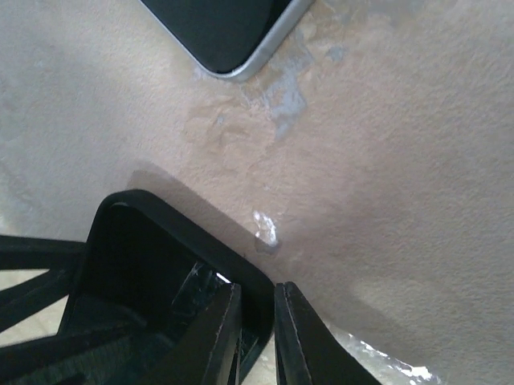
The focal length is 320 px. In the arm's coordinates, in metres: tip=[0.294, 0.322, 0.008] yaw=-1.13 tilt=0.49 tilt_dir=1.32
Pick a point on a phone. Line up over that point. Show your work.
Phone: pixel (230, 36)
Spot straight below the gripper: (259, 300)
Error right in the picture ≈ -0.009 m
Error up in the picture ≈ 0.077 m
Picture right, in the arm's axes = (cos(yaw), sin(yaw)) = (cos(-1.13), sin(-1.13)) = (0.427, -0.904)
Picture up, in the arm's axes = (-sin(yaw), cos(yaw)) = (0.904, 0.427)
Move = error right · picture right + error up · picture up = -0.009 · (0.427, -0.904) + 0.077 · (0.904, 0.427) = (0.066, 0.041) m
New position = tip + move = (0.294, 0.322) + (0.066, 0.041) = (0.360, 0.363) m
Length of the move = √(0.066² + 0.041²) = 0.078 m
Lined up before the move (within 0.02 m)? 0.078 ≥ 0.02, so no
